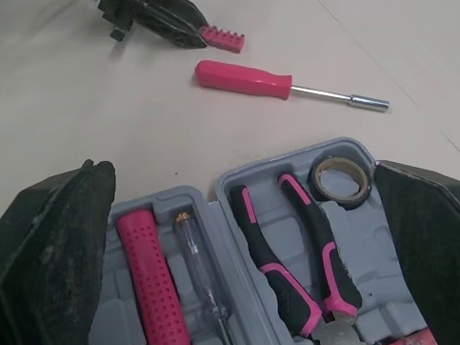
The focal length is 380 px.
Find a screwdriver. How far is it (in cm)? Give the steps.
Pixel: (214, 74)
Edge pixels: (195, 71), (388, 104)
Apparent span = sqrt((388 - 195)^2 + (104 - 71)^2) = 196 px
Actual span: about 17.1 cm
Depth = focal length * actual span / apparent span = 380 * 17.1 / 196 = 33.2 cm
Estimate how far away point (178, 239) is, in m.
0.243
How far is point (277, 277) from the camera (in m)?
0.224
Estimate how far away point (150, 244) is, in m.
0.231
